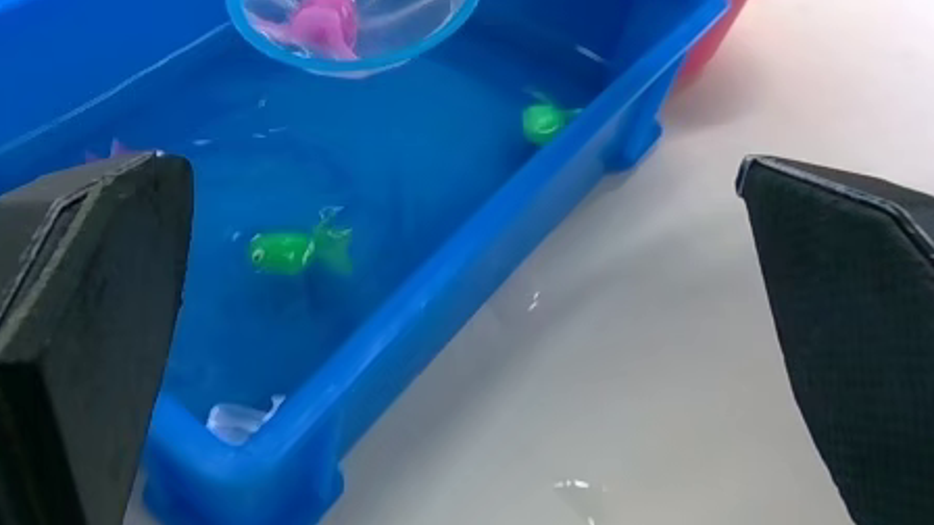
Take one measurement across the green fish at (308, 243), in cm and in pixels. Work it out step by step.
True size ≈ 3.3 cm
Edge pixels: (248, 246), (348, 242)
Apparent size = sqrt((348 - 248)^2 + (246 - 242)^2) = 100 px
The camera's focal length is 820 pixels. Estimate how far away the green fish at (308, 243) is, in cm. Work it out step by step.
Depth = focal length * true size / apparent size = 820 * 3.3 / 100 = 27.1 cm
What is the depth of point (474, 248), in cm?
21.1
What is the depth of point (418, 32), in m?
0.26
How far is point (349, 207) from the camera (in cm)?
29.3
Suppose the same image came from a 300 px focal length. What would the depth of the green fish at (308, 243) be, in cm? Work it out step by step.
Depth = focal length * true size / apparent size = 300 * 3.3 / 100 = 9.9 cm
